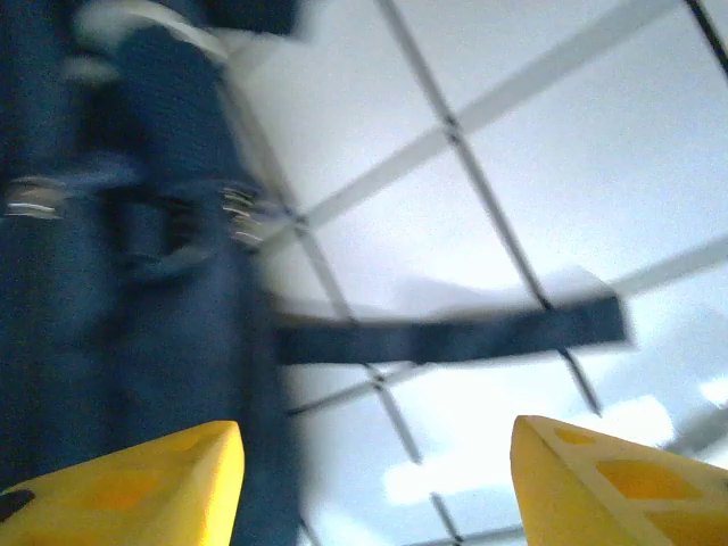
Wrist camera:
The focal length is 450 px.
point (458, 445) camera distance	0.243 meters.
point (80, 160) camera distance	0.199 meters.
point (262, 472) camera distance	0.238 meters.
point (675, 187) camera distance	0.183 meters.
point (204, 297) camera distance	0.217 meters.
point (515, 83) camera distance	0.202 meters.
